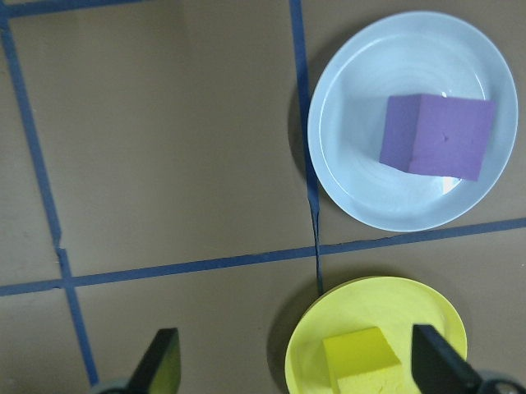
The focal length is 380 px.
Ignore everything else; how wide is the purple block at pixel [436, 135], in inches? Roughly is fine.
About 3 in.

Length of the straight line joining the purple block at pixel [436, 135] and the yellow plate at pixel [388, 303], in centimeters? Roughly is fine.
Around 18 cm, point to point.

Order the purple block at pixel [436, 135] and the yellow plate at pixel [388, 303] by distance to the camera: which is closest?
The closer one is the purple block.

